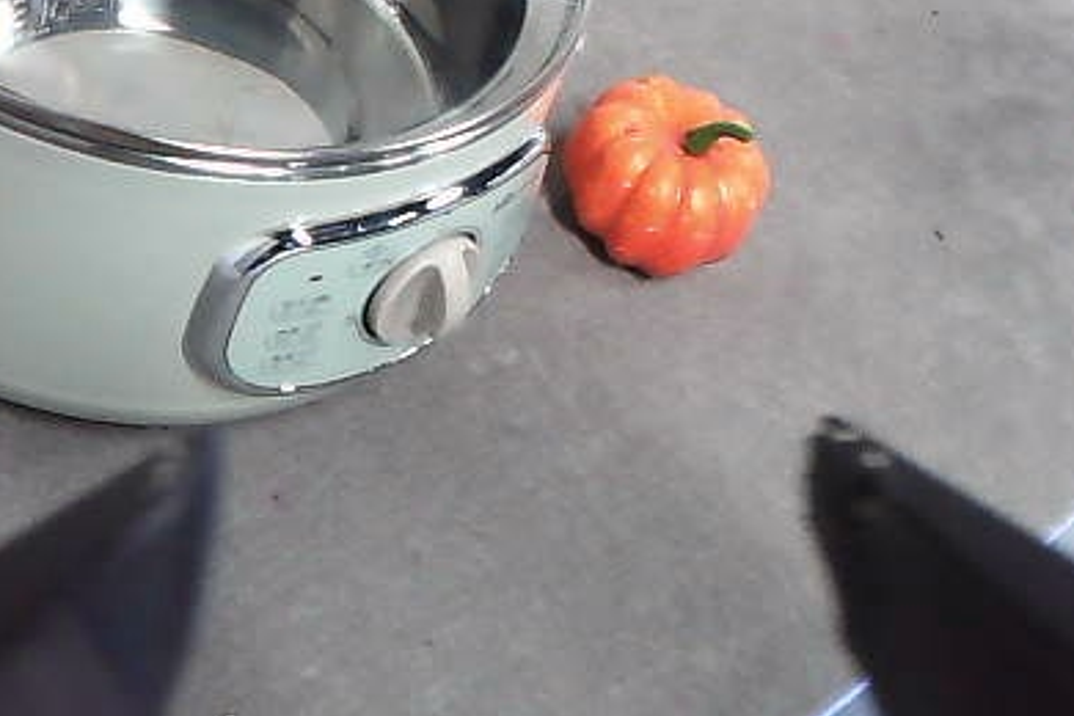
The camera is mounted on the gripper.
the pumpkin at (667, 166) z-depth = 19 inches.
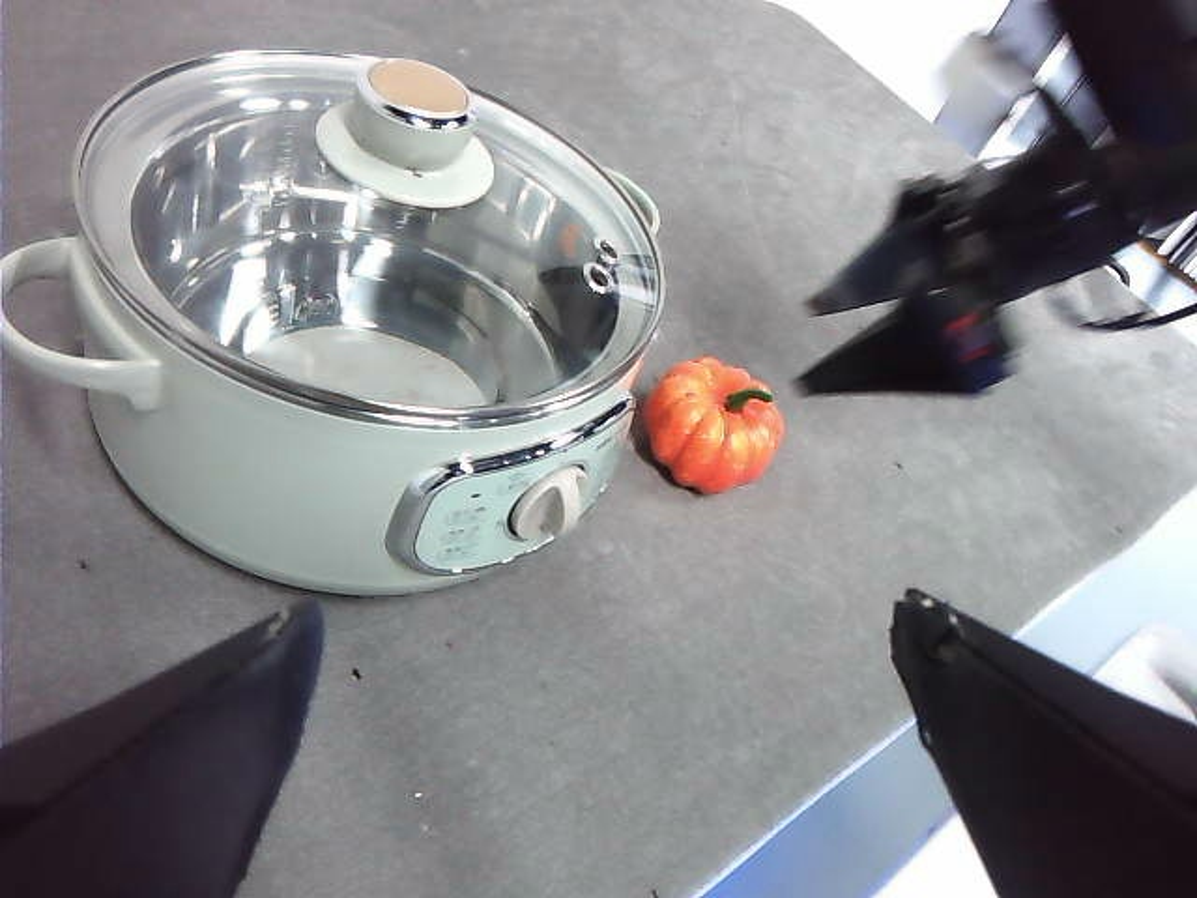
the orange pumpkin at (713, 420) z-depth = 19 inches.
